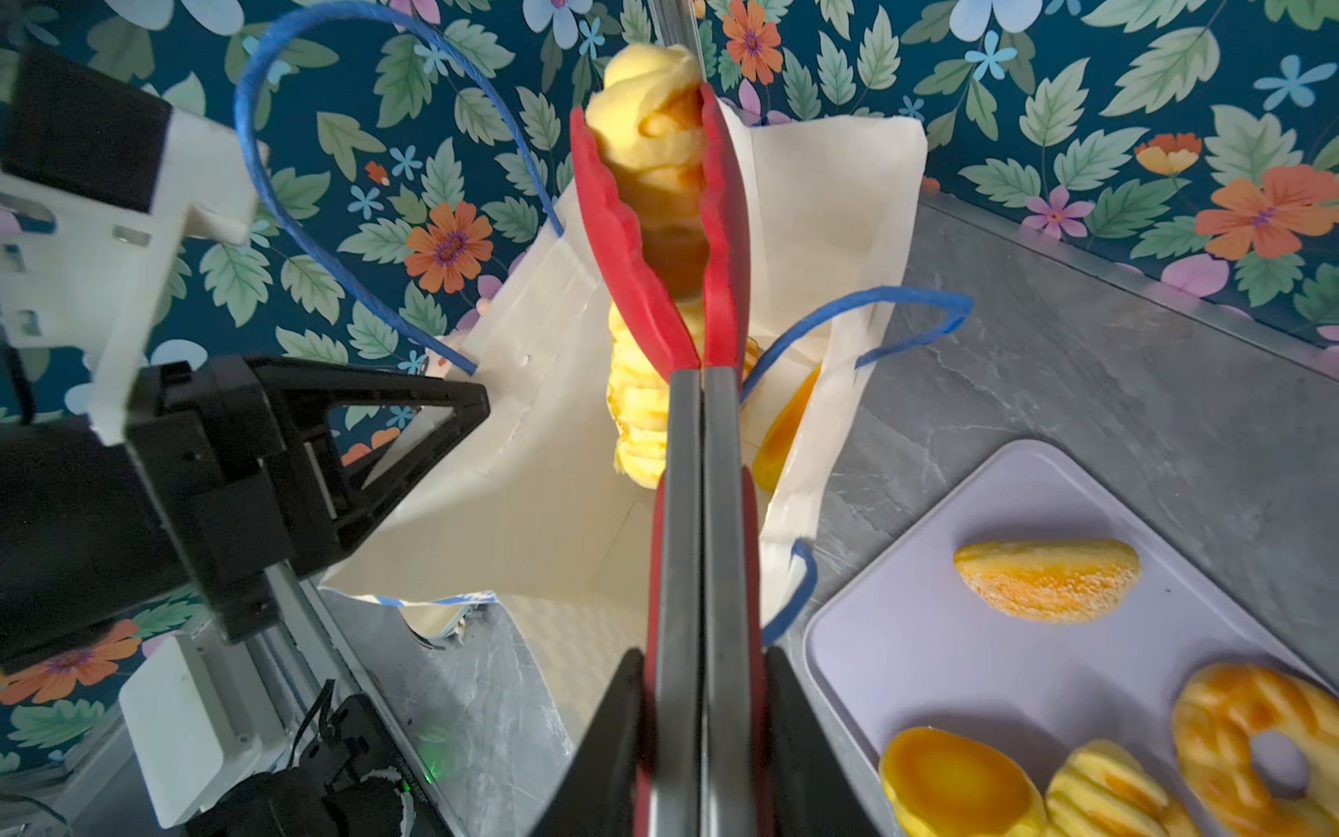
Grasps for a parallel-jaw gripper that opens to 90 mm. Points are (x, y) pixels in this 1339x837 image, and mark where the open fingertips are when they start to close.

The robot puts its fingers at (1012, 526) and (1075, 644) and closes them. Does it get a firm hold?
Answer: Yes

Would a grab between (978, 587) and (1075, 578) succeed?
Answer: No

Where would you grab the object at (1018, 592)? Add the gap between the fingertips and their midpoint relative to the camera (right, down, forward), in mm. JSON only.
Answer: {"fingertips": [[1032, 529], [1058, 640]], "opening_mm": 71, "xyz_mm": [247, 121, 339]}

